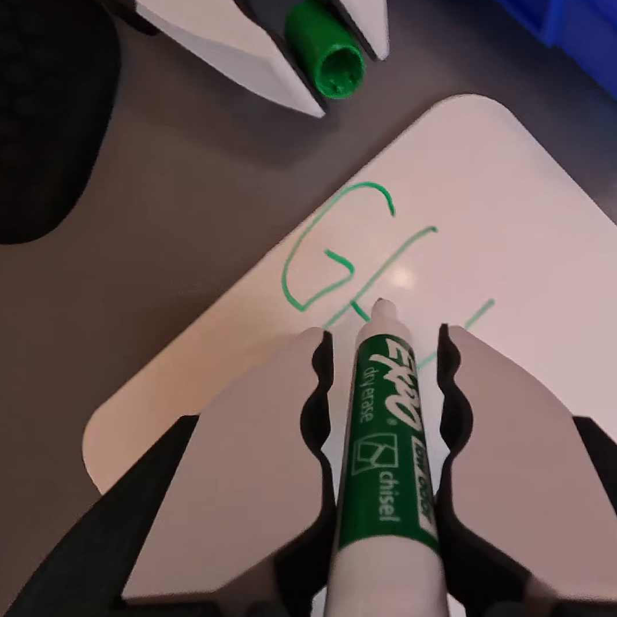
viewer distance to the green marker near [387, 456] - 80 mm.
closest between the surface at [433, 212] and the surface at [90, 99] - The surface at [433, 212].
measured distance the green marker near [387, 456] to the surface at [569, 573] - 34 mm.
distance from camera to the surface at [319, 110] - 157 mm.
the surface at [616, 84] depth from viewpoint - 139 mm.
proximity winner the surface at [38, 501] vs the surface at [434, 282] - The surface at [434, 282].
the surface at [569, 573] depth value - 55 mm.
